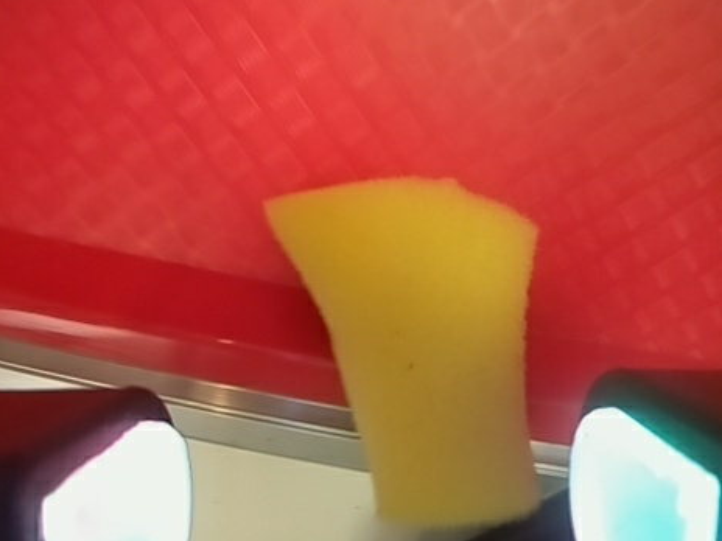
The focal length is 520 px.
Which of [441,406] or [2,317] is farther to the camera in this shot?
[2,317]

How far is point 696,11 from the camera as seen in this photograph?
0.309ft

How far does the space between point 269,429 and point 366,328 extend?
0.05m

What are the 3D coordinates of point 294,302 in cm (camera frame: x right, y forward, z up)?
(-1.5, 11.4, -0.7)

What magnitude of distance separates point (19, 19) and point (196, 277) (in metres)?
0.07

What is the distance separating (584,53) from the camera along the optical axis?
9.8cm

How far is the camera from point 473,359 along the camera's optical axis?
80 mm

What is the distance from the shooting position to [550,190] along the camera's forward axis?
107mm

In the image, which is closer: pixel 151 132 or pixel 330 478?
pixel 151 132

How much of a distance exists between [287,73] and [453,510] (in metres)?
0.09

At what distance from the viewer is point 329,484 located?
0.511ft

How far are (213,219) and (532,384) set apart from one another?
79 mm

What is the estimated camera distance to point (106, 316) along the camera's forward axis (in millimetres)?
105

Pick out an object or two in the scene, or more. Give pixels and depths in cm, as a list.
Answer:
- green sponge (422, 342): 8.0 cm

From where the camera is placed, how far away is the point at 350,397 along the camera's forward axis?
0.09 m

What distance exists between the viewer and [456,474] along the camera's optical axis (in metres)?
0.08

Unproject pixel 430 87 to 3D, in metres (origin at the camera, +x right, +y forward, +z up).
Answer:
(0.014, 0.102, 0.037)

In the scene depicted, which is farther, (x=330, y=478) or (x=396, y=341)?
(x=330, y=478)
